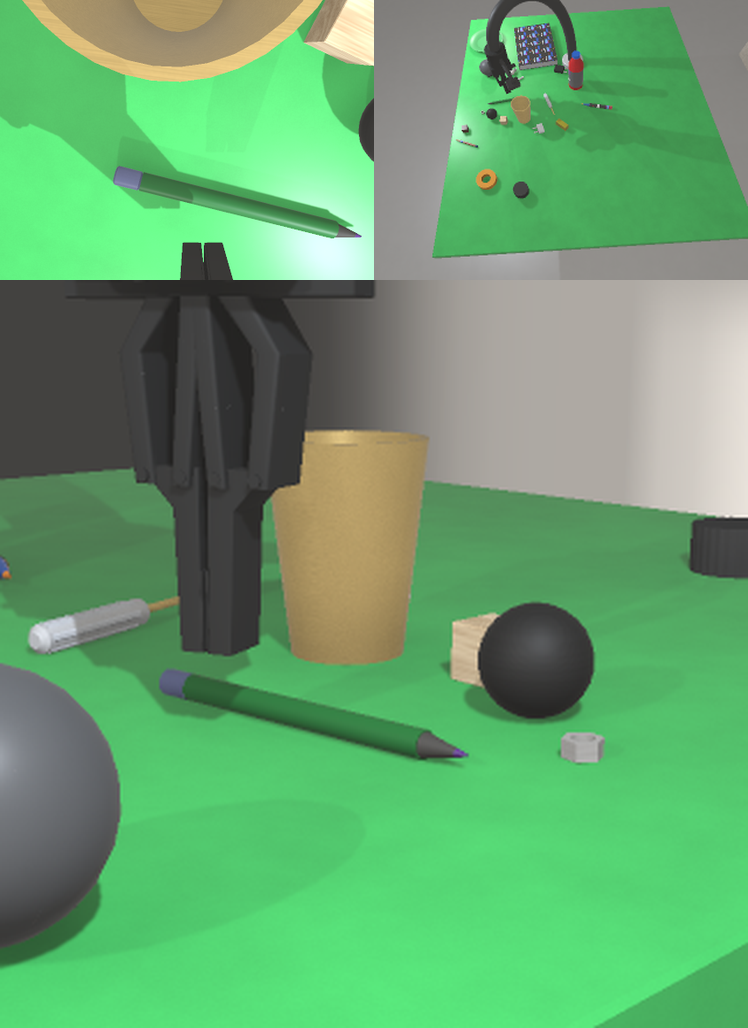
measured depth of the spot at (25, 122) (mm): 167
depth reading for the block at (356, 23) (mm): 133
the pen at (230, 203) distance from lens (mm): 170
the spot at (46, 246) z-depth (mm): 187
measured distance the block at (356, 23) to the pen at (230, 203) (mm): 99
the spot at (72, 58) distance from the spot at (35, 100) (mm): 29
